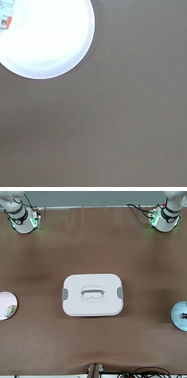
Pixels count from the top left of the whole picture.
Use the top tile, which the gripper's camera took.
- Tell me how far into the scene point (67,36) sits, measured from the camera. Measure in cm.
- That's 57.8cm.
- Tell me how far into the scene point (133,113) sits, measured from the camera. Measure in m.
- The depth is 0.621m.
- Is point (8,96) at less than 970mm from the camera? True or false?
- True.
